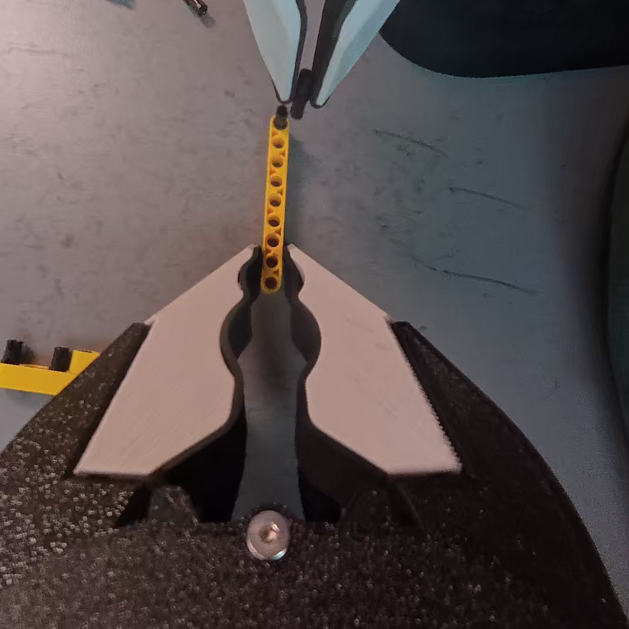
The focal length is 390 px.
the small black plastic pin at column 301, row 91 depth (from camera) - 0.122 metres.
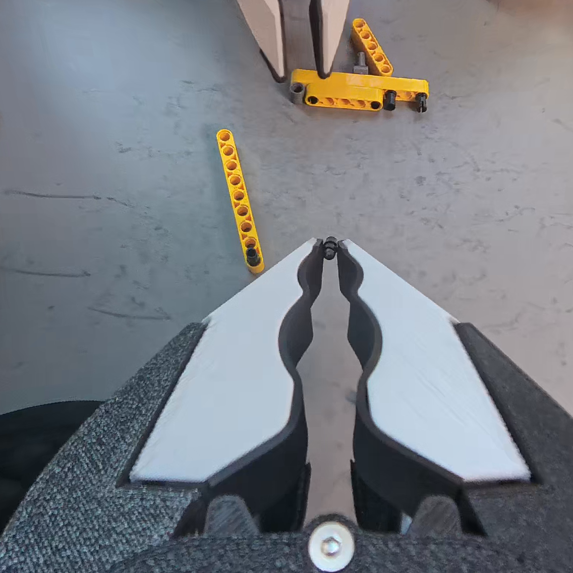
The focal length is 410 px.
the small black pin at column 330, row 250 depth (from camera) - 0.147 metres.
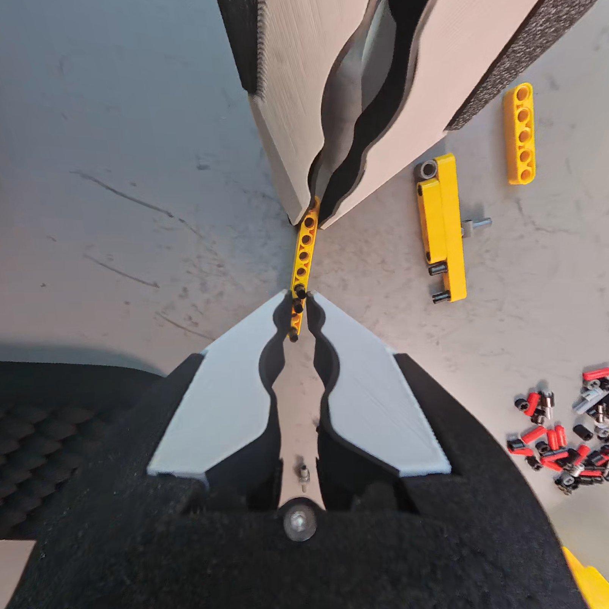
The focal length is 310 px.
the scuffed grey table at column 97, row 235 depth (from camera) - 0.151 metres.
